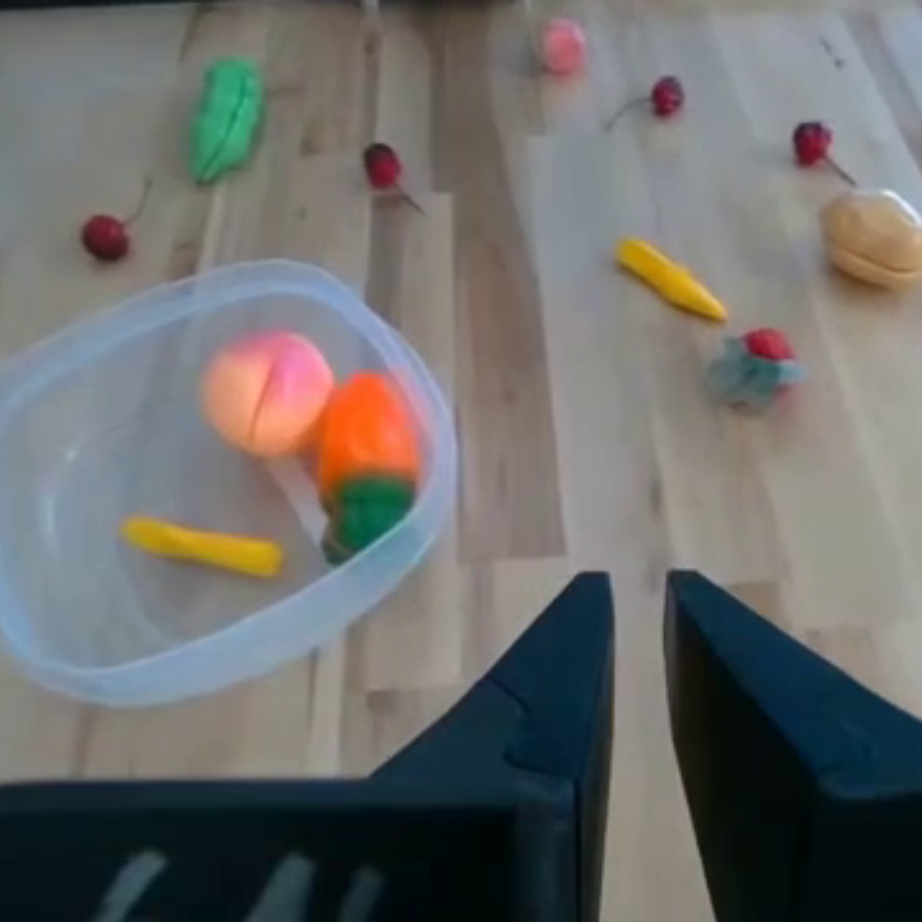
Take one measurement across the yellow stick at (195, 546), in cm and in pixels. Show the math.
Physical span ≈ 6.8 cm
Edges: (123, 533), (282, 562)
Span in the image = √((282 − 123)² + (562 − 533)²) = 162 px
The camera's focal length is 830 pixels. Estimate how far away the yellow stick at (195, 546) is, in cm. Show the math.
Depth = focal length × physical span ÷ span in the image = 830 × 6.8 ÷ 162 = 34.8 cm
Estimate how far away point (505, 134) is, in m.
0.491
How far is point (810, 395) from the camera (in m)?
0.384
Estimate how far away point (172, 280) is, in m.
0.423
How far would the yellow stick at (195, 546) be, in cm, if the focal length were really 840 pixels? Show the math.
Depth = focal length × physical span ÷ span in the image = 840 × 6.8 ÷ 162 = 35.3 cm
